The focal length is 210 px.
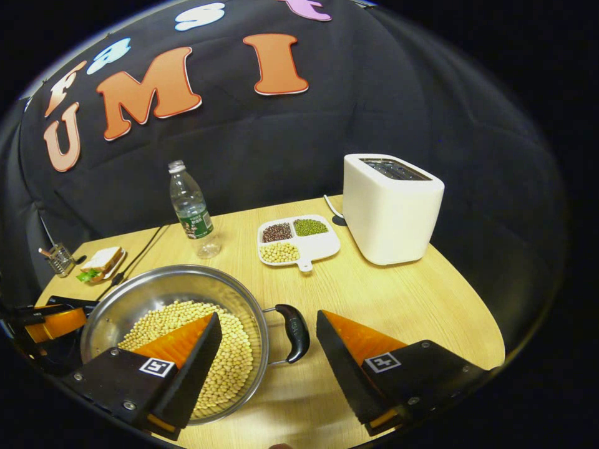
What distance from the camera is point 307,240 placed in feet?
1.26

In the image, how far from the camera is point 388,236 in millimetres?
283

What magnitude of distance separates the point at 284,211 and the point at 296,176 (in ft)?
0.57

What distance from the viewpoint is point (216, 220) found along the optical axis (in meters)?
0.53

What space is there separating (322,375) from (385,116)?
2.669 feet

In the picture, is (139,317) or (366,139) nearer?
(139,317)

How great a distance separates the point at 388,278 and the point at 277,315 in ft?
0.63

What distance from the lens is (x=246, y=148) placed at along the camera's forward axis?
0.55 meters

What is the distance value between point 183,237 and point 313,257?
348 mm

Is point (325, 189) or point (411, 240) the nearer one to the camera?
point (411, 240)

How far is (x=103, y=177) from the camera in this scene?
0.43 m

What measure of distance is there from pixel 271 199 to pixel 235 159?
0.625 ft

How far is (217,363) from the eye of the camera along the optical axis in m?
0.17

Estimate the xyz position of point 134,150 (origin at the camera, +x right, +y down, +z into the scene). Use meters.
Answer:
(-0.513, -0.284, 0.434)

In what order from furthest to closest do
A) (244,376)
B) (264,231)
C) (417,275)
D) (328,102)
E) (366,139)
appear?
(366,139), (328,102), (264,231), (417,275), (244,376)

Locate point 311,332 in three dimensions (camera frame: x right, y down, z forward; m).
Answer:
(0.022, 0.160, 0.228)

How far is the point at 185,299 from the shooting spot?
25.1cm

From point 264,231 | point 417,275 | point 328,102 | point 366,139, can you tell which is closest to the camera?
point 417,275

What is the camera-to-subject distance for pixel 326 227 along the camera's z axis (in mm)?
423

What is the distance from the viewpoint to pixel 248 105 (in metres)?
0.47

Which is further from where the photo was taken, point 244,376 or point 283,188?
point 283,188

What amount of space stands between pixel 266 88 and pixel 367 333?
64.9 cm

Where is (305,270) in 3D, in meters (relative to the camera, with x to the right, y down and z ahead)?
(0.011, 0.084, 0.313)
